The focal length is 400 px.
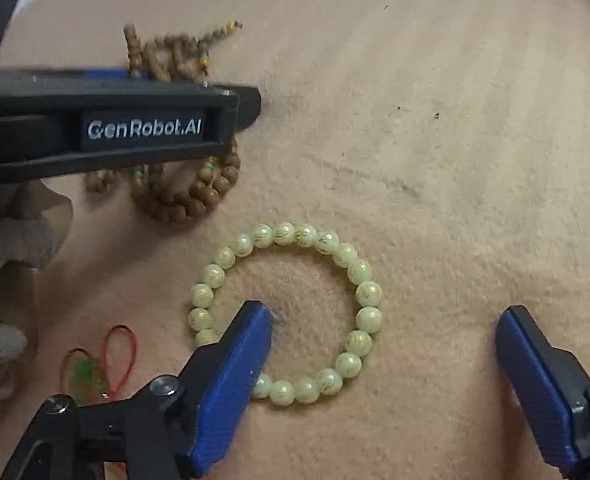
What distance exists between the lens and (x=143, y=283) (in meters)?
0.142

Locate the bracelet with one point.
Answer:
(285, 308)

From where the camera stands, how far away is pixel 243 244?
134 millimetres

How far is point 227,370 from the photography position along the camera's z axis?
90 millimetres

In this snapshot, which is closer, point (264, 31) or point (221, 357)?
point (221, 357)

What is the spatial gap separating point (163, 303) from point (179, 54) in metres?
0.140

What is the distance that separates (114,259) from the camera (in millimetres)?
150

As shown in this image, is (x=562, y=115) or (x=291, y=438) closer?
(x=291, y=438)

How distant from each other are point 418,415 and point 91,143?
11.0 centimetres

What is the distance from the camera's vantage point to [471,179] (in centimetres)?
13.1

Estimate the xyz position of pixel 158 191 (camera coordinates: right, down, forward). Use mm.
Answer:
(-57, -18, 157)

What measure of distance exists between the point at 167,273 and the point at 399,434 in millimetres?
94

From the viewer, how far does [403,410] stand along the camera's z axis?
104 millimetres

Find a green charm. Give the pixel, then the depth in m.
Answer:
[85,377], 0.129 m

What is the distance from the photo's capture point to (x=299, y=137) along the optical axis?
15.7 cm

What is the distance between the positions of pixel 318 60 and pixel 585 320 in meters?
0.159

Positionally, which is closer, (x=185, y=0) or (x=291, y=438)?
(x=291, y=438)

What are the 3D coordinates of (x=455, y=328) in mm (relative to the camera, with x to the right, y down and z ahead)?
(47, 27, 110)

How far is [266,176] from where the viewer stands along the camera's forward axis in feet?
0.496
